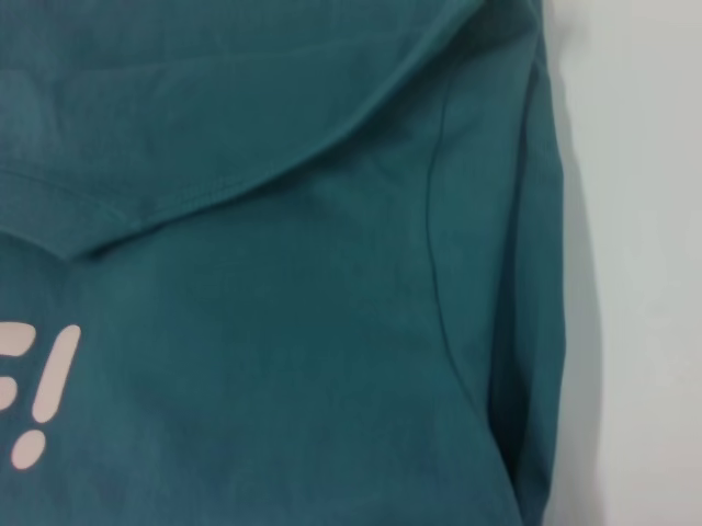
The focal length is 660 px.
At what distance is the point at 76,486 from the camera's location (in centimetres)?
22.6

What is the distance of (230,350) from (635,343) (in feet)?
0.437

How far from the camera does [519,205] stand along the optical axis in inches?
9.18

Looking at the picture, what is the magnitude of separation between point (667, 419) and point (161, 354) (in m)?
0.166

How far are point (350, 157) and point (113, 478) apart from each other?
141 millimetres

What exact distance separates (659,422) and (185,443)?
5.86 inches

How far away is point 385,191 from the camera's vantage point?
0.247 metres

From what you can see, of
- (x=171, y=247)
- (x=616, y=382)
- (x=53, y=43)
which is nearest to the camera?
(x=616, y=382)

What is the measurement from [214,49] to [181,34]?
0.021m

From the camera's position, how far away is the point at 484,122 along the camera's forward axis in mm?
249

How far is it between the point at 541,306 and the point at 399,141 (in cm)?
8.4

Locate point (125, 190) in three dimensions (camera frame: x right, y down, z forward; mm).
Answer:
(-93, -30, 268)

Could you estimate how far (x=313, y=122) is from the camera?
26.4 cm

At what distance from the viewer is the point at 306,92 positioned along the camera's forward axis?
10.60 inches

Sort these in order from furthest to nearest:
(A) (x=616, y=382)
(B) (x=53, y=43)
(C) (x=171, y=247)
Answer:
(B) (x=53, y=43), (C) (x=171, y=247), (A) (x=616, y=382)

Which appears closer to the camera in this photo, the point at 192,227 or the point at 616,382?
the point at 616,382

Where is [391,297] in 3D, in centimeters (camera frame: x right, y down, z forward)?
(1.2, 1.1, 23.0)

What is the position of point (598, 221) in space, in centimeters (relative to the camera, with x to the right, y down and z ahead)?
(8.2, -1.5, 22.7)

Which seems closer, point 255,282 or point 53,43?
point 255,282

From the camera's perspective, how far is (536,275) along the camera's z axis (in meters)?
0.222

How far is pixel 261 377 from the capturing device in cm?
22.7

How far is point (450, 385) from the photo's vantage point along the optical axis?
0.213 metres

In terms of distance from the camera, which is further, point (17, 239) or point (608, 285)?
point (17, 239)
